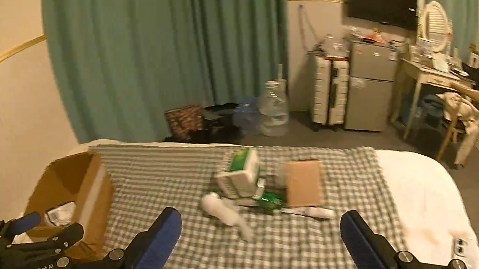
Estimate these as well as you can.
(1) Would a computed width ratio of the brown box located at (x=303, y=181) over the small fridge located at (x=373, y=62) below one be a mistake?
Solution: no
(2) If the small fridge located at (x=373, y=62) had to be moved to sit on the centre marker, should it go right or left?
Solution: left
